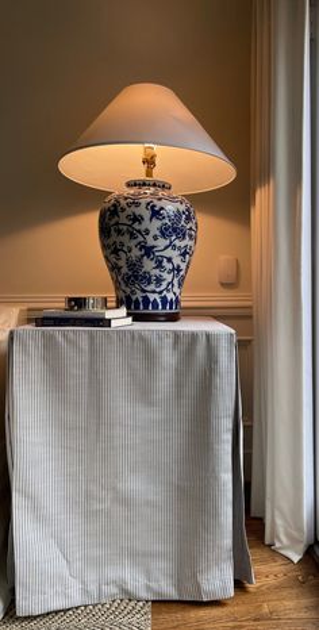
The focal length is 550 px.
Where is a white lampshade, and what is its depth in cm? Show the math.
Position in the image: (139, 130)
Opposite edges: (77, 141), (222, 152)
Size in the image = √((222 - 77)² + (152 - 141)²) = 145 px
Physical size ≈ 39.7 cm
Distance = focal length · physical size / size in the image = 550 · 39.7 / 145 = 150.6 cm
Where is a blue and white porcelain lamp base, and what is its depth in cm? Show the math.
Position in the image: (148, 248)
Opposite edges: (143, 179), (153, 319)
Size in the image = √((153 - 143)² + (319 - 179)²) = 140 px
Physical size ≈ 38.1 cm
Distance = focal length · physical size / size in the image = 550 · 38.1 / 140 = 149.7 cm
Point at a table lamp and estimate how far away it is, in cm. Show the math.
Position in the image: (142, 198)
Opposite edges: (145, 84), (150, 319)
Size in the image = √((150 - 145)² + (319 - 84)²) = 235 px
Physical size ≈ 64.0 cm
Distance = focal length · physical size / size in the image = 550 · 64.0 / 235 = 149.8 cm
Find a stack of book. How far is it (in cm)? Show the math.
Position in the image: (84, 318)
Opposite edges: (35, 318), (131, 318)
Size in the image = 131 - 35 = 96 px
Physical size ≈ 23.4 cm
Distance = focal length · physical size / size in the image = 550 · 23.4 / 96 = 134.1 cm
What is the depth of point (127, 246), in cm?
147.6
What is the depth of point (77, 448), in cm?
132.3
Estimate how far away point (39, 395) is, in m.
1.303
